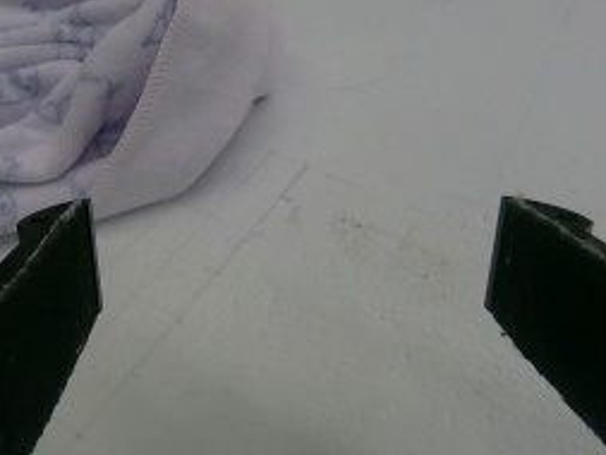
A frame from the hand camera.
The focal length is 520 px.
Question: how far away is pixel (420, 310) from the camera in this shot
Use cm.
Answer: About 18.3 cm

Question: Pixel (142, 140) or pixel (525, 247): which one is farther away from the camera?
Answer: Pixel (142, 140)

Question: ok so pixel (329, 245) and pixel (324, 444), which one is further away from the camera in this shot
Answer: Pixel (329, 245)

